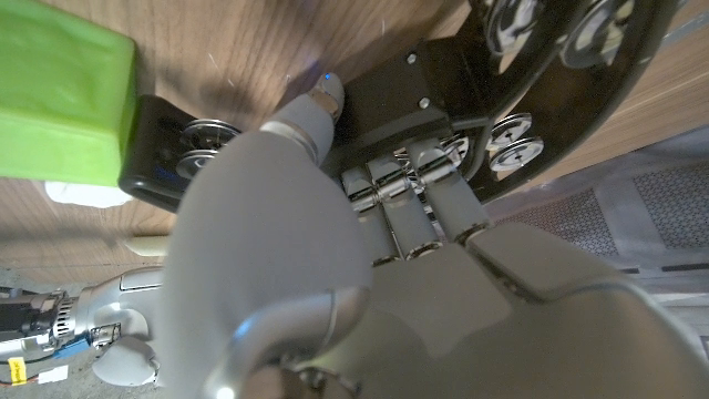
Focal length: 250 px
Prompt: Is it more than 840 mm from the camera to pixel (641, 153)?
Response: no

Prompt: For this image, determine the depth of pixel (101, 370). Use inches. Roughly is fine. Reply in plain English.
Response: Pixel (101, 370) sits 12 in from the camera.

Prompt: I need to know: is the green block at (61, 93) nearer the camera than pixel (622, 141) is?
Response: yes

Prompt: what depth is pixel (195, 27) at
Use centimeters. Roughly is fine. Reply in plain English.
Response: The camera is separated from pixel (195, 27) by 12 cm.

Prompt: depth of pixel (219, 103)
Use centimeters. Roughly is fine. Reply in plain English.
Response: The range from the camera to pixel (219, 103) is 16 cm.

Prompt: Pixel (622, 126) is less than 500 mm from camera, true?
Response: yes

